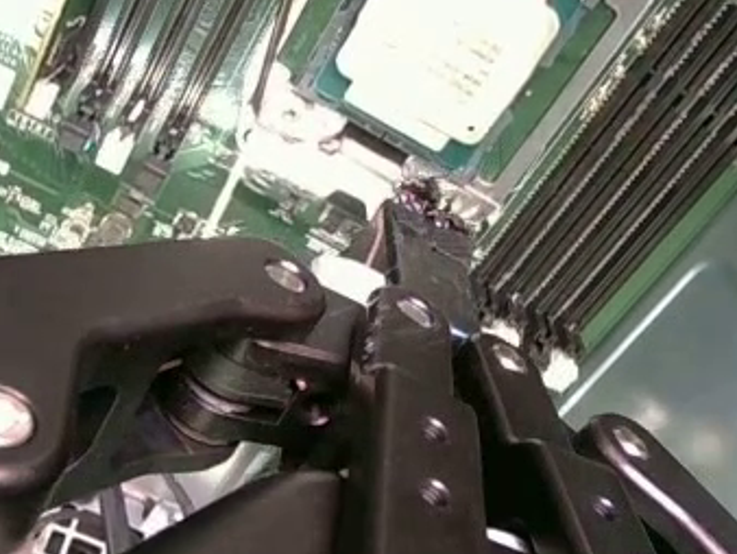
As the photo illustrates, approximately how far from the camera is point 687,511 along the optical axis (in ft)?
0.36

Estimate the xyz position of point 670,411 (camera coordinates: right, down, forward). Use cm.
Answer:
(7.8, 3.5, 22.2)

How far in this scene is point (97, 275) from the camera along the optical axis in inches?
3.66

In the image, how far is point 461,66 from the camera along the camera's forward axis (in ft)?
0.69

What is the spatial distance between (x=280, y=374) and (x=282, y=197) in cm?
13.0

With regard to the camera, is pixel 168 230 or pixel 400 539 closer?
pixel 400 539

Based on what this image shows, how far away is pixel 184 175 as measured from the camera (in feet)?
0.76

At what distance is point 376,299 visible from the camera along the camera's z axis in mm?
126

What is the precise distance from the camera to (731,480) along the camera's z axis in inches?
7.56

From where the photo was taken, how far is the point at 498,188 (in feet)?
0.76

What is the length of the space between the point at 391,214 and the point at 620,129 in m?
0.09

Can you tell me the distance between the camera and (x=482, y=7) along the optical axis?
202 millimetres

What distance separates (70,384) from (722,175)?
200 millimetres

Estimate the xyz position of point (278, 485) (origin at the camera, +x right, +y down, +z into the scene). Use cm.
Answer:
(-0.9, 2.1, 8.4)

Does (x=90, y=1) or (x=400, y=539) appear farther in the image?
(x=90, y=1)

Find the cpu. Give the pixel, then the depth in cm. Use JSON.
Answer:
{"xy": [463, 22], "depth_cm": 20.4}

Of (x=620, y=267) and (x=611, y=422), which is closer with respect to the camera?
(x=611, y=422)

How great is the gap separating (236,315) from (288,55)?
0.12m
